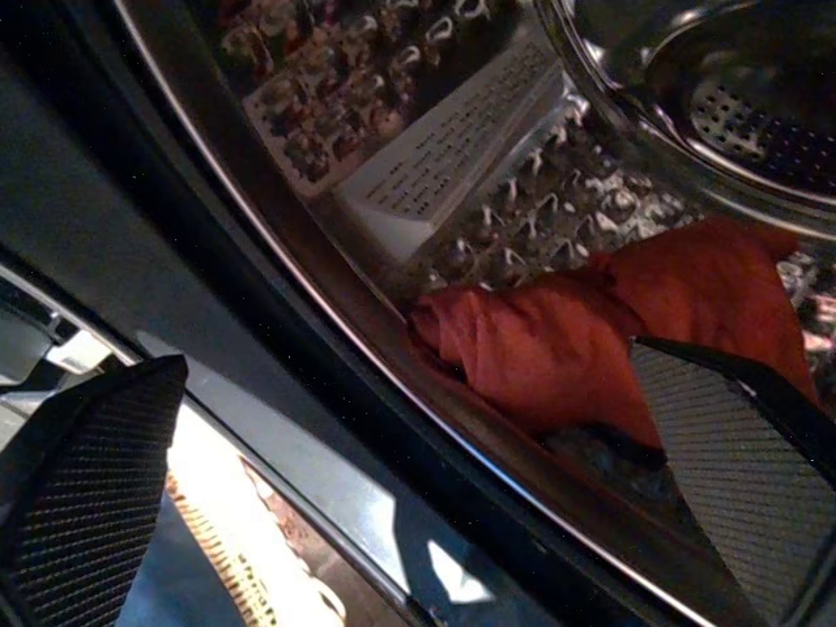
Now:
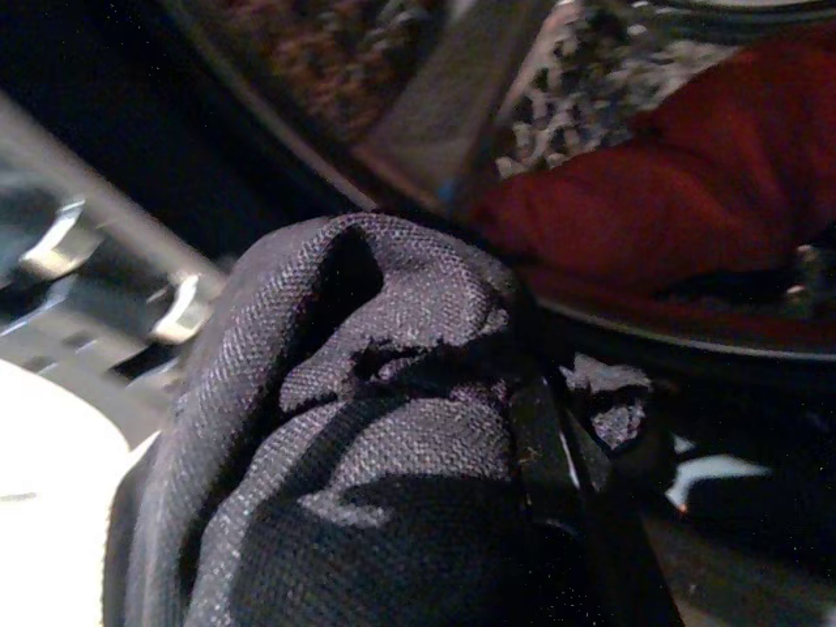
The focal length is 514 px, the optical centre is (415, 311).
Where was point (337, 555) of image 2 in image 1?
out of view
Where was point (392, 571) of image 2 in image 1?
out of view
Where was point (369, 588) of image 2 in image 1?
out of view
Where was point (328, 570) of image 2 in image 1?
out of view
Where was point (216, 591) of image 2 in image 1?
out of view
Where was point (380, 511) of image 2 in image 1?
out of view
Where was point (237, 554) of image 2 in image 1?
out of view
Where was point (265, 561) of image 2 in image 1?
on the gripper
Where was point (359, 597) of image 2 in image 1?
out of view
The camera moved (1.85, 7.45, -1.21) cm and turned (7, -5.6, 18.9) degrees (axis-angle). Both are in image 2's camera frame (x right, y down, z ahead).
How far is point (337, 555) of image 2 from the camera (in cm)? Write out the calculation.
Match in image 1: out of view, so can't triangulate
Estimated depth: about 6.5 cm
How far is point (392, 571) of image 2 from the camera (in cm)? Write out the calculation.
Match in image 1: out of view, so can't triangulate
Estimated depth: about 6.4 cm
